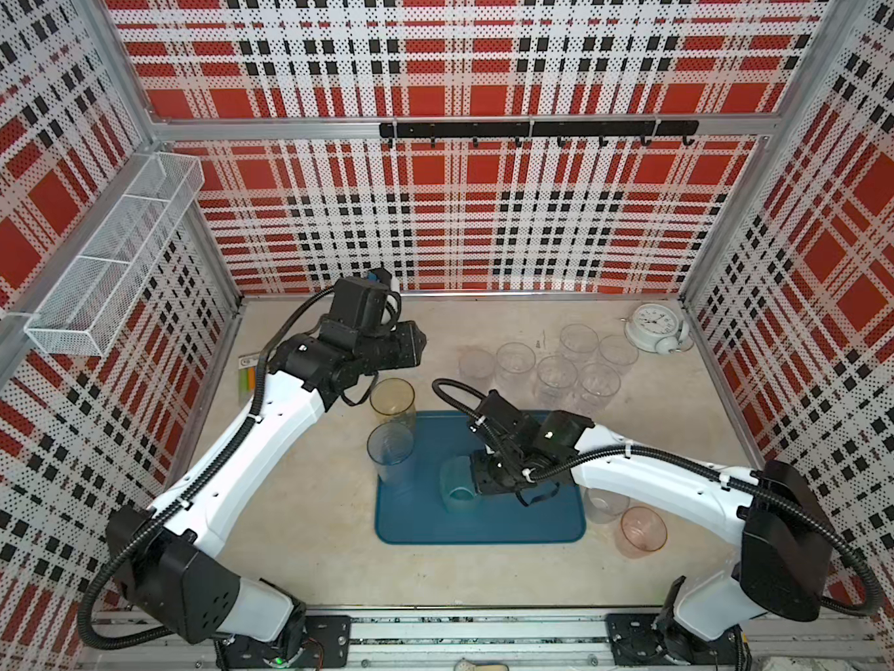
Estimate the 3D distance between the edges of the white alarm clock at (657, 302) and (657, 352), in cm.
13.0
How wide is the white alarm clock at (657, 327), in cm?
13.9
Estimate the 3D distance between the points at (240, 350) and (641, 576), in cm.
94.8
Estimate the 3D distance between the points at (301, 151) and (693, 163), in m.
0.806
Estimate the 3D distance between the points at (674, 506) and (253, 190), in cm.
98.4
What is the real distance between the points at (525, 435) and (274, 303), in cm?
86.9
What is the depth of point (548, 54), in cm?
82.9
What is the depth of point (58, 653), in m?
0.705
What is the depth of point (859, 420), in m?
0.773
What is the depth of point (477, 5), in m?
0.772
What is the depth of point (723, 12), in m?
0.784
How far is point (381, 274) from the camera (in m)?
0.690
